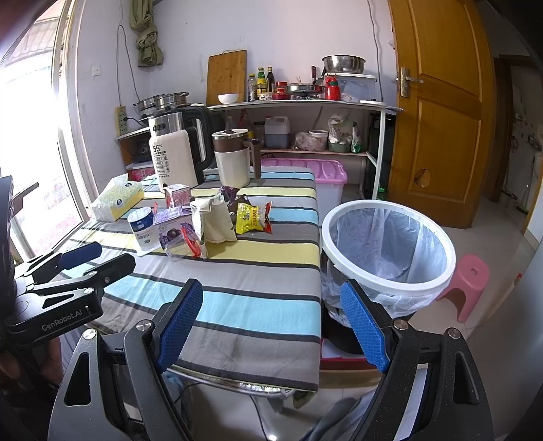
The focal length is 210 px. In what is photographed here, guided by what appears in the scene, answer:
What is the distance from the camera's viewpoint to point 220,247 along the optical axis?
0.31m

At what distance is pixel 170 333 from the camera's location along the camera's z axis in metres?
0.07

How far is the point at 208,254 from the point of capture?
0.987 ft

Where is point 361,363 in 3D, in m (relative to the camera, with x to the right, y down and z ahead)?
(0.205, 0.303, 0.361)

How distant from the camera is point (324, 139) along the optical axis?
48.55 inches

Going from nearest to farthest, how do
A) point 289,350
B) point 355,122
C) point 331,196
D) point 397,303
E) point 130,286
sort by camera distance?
point 289,350 < point 397,303 < point 130,286 < point 331,196 < point 355,122

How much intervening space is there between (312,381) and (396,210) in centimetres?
37.0

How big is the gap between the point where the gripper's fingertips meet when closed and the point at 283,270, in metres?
0.14

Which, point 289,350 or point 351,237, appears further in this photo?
point 351,237

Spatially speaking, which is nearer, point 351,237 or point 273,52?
point 351,237

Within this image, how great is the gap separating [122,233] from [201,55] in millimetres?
1588

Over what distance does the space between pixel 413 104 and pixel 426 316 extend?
1.09m

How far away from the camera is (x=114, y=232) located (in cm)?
36.9

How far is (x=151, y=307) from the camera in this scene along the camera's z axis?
21.5 cm

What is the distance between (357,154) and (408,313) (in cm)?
122.0

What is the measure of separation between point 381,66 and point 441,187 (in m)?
0.91

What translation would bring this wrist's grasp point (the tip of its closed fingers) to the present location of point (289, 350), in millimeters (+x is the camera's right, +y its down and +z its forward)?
(17, 80, 44)

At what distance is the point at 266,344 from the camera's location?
0.592ft

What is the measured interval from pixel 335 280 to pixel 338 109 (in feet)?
3.87

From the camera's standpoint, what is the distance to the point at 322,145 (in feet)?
4.08

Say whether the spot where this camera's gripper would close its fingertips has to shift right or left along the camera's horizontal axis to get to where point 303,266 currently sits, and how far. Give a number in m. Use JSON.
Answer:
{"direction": "right", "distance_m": 0.044}

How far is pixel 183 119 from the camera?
449 millimetres

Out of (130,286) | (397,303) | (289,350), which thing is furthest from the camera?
(130,286)

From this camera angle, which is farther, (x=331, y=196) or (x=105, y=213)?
(x=331, y=196)

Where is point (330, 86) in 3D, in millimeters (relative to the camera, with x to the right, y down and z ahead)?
(305, -711, 838)

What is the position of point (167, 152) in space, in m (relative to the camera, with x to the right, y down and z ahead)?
(-0.259, -0.190, 0.458)

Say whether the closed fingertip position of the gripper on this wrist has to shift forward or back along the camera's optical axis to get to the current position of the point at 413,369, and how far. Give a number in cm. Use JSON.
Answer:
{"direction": "back", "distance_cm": 8.3}
